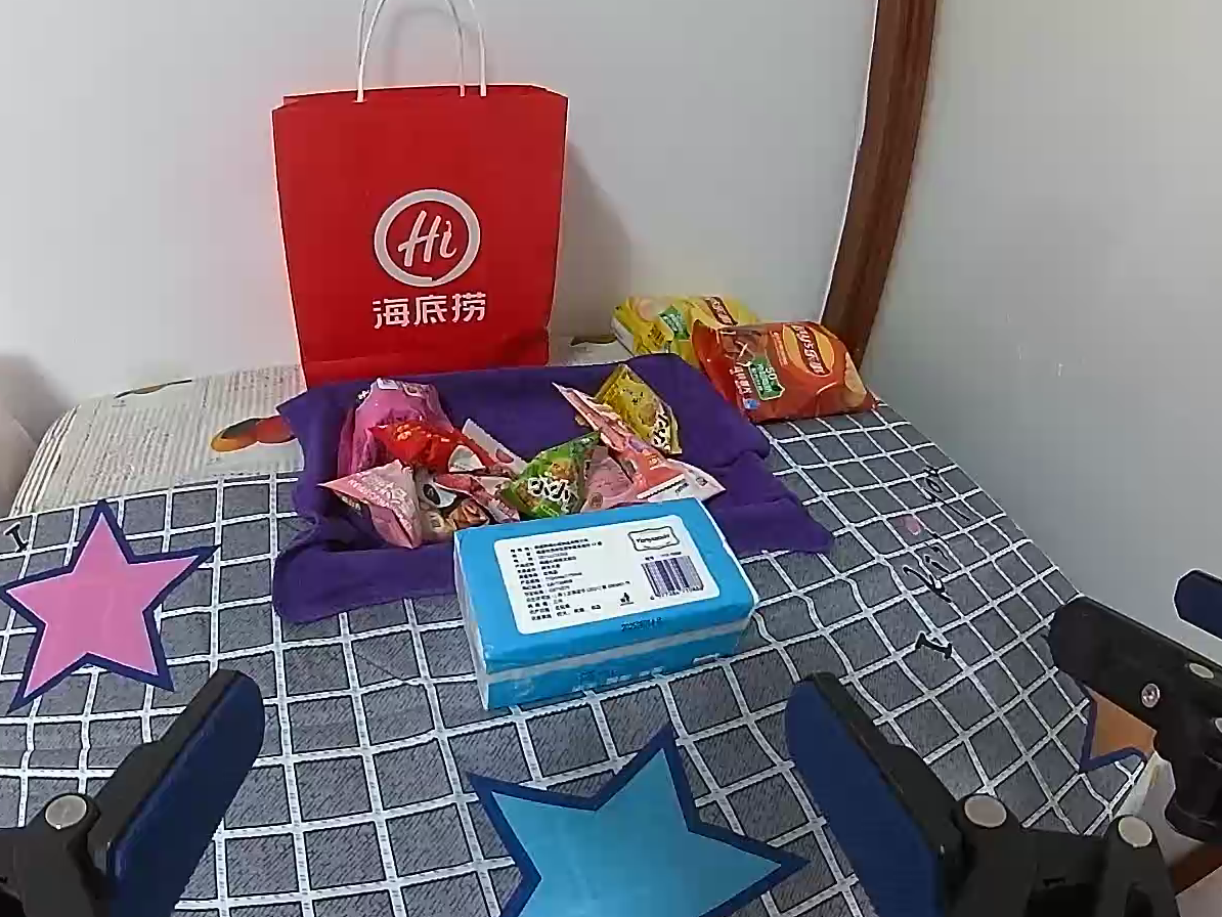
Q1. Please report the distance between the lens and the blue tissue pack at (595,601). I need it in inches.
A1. Approx. 12.7 in.

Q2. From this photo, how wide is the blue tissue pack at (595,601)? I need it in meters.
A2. Approx. 0.099 m.

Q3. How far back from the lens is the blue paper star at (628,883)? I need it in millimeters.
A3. Approx. 254 mm.

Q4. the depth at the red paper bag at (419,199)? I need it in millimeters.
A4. Approx. 438 mm.

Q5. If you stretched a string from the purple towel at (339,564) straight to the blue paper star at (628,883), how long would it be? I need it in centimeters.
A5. Approx. 23.9 cm.

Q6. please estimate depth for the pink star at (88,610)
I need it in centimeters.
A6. Approx. 35.0 cm.

